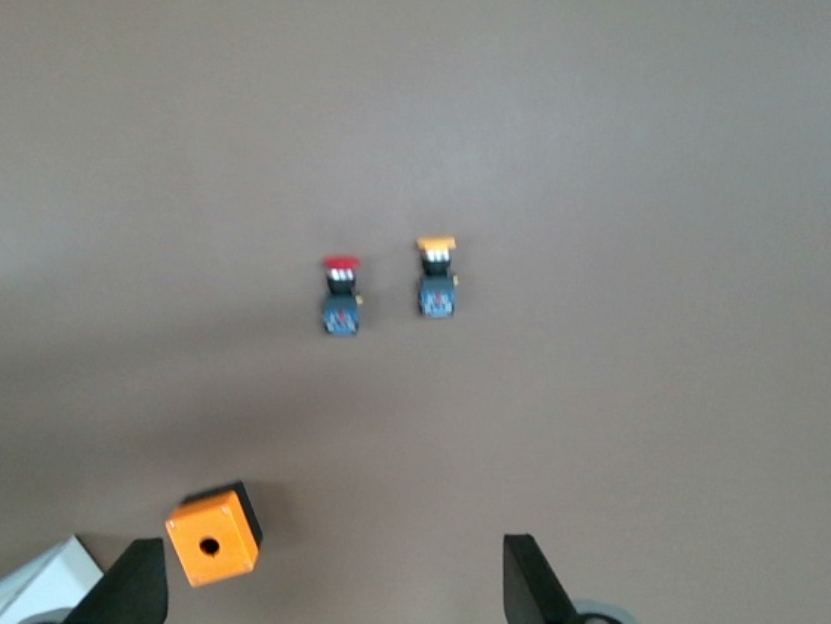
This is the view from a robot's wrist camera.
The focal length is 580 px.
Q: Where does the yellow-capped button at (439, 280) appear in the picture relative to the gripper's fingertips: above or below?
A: above
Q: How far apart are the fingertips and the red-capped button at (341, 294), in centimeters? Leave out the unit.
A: 44.8
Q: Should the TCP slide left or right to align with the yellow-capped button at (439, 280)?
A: right
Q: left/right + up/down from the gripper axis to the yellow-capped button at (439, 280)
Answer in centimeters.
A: right by 8.3, up by 6.8
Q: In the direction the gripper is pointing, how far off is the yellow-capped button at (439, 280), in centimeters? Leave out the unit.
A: 42.8
